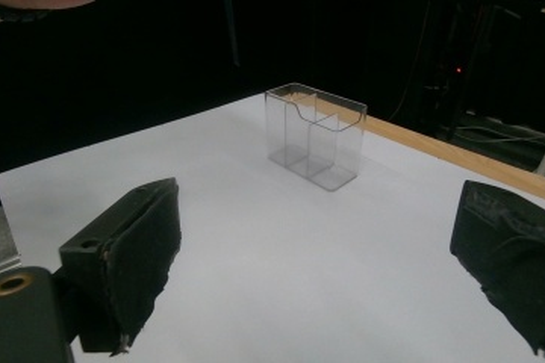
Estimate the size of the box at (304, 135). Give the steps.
True span ≈ 13.4 cm
Endpoints: (266, 130), (361, 143)
Span in pixels = √((361 - 266)² + (143 - 130)²) = 96 px
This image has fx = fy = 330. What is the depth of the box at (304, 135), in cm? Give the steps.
Depth = focal length · true span / span in pixels = 330 · 13.4 / 96 = 46.1 cm
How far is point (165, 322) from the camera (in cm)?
27.5
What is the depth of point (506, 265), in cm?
7.2
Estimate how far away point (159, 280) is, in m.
0.08
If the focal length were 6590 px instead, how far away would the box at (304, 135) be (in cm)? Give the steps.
Depth = focal length · true span / span in pixels = 6590 · 13.4 / 96 = 919.9 cm
